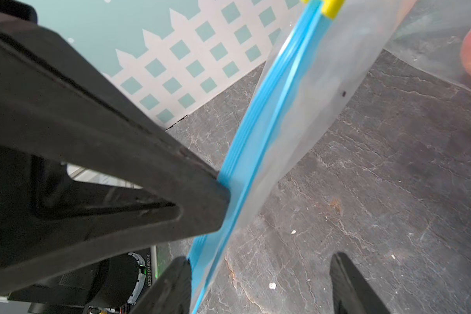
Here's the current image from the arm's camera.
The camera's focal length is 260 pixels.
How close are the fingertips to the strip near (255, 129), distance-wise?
Looks like 52 mm.
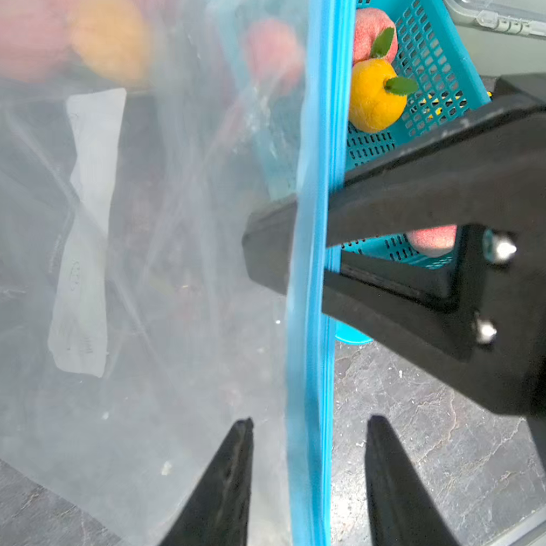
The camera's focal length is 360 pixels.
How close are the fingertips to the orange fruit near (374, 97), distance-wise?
Looks like 359 mm.
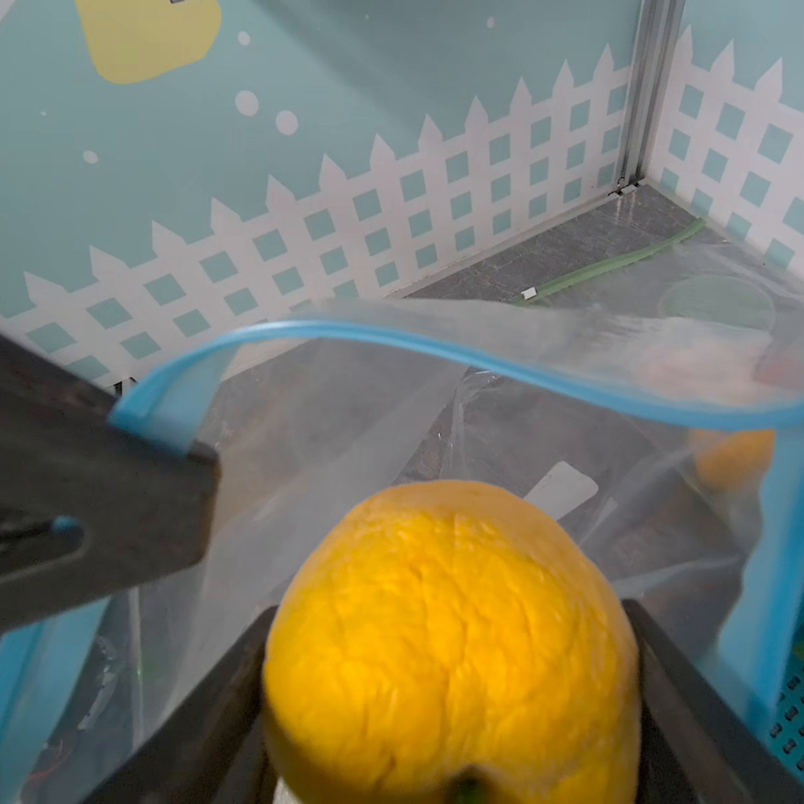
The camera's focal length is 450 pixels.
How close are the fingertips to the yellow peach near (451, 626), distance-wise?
Looks like 22 mm.
